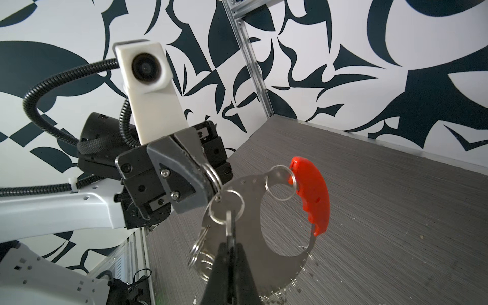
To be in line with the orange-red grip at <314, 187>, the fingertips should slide 67mm to the right.
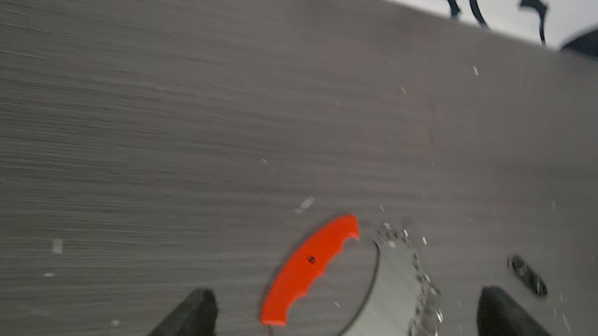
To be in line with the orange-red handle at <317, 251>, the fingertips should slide 21mm to the left.
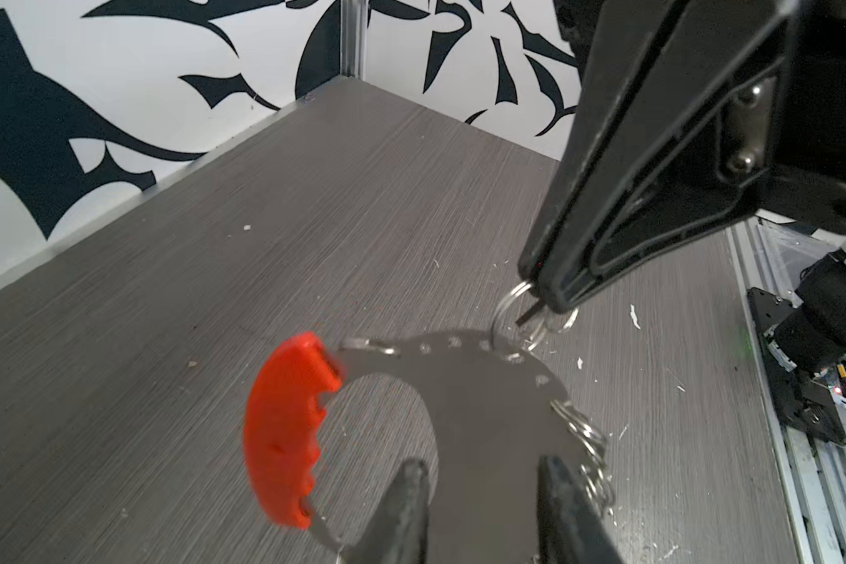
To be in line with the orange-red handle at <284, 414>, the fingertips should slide 65mm to the left.
